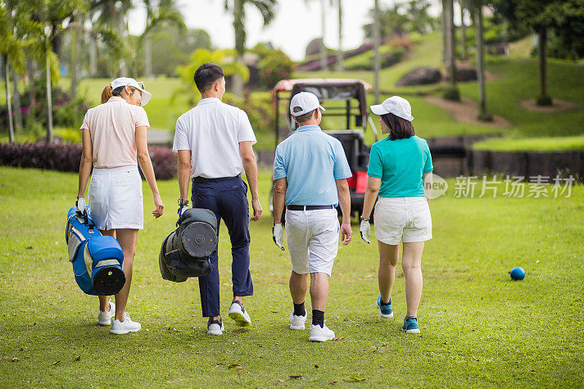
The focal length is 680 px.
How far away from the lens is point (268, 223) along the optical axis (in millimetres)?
12384

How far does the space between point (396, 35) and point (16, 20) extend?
5631 cm

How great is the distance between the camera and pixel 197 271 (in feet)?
15.7

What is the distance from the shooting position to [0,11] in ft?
63.1

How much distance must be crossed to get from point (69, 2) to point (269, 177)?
8.51 meters

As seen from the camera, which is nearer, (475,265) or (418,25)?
(475,265)

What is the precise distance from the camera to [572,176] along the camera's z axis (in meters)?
16.8

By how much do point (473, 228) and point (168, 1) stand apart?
1512 inches

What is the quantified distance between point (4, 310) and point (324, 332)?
2.85 meters

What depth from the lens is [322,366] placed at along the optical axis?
4.41 meters

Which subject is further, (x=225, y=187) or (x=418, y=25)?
(x=418, y=25)

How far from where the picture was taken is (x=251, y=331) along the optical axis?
5305mm

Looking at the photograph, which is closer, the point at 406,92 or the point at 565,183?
the point at 565,183

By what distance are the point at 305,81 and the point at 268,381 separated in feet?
28.6

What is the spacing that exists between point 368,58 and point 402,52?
393 cm

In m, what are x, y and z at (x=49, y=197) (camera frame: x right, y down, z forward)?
(-5.51, 0.07, 15.39)

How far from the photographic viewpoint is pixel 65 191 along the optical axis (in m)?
16.5

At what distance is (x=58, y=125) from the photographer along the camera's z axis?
26.6 m

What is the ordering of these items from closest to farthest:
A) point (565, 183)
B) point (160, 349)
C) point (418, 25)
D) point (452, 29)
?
point (160, 349) < point (565, 183) < point (452, 29) < point (418, 25)

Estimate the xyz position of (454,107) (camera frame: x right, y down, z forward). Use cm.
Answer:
(977, -523, 4125)

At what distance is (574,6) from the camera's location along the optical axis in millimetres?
28018

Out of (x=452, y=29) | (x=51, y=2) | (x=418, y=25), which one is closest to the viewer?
(x=51, y=2)

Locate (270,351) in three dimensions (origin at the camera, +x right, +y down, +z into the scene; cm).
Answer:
(-15, 109, 472)
